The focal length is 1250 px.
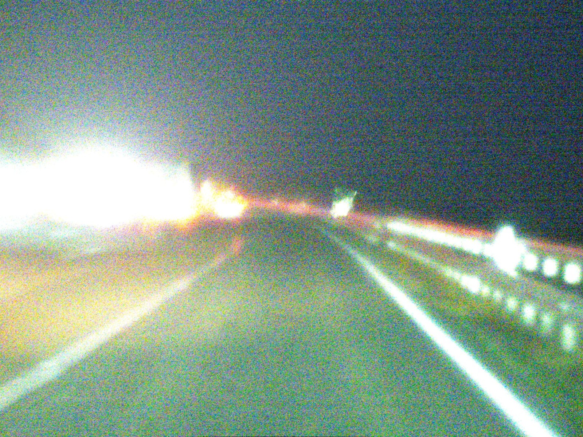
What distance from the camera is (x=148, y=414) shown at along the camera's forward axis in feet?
28.6

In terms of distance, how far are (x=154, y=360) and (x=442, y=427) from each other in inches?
142

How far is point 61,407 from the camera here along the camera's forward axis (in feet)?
29.1

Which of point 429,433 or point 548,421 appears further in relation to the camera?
point 548,421

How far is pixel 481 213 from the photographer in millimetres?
16263

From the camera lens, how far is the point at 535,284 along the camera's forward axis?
53.2 feet

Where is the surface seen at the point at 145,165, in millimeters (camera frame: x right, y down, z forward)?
(-9174, -3321, 78142)

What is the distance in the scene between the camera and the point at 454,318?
54.9ft

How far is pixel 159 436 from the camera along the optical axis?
796 centimetres

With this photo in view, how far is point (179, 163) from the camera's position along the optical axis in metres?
78.2

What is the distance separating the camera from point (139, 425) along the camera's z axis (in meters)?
8.34

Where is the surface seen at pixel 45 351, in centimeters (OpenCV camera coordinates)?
(-241, 130, 1221)

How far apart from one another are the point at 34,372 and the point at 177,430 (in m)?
2.75

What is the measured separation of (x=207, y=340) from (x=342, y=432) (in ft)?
17.0

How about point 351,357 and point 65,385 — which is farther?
point 351,357

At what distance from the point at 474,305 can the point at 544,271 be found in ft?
7.85

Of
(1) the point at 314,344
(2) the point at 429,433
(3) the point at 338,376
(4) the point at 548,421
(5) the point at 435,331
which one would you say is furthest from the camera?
(5) the point at 435,331

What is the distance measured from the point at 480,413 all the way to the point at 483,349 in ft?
12.8

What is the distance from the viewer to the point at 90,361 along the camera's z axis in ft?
37.5

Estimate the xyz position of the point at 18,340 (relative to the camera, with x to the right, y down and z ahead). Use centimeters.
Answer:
(-281, 124, 1282)

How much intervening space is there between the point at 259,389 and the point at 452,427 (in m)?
2.02

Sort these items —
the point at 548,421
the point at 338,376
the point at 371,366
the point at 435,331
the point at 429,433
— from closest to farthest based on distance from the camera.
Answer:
the point at 429,433 < the point at 548,421 < the point at 338,376 < the point at 371,366 < the point at 435,331

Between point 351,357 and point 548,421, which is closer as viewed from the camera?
point 548,421
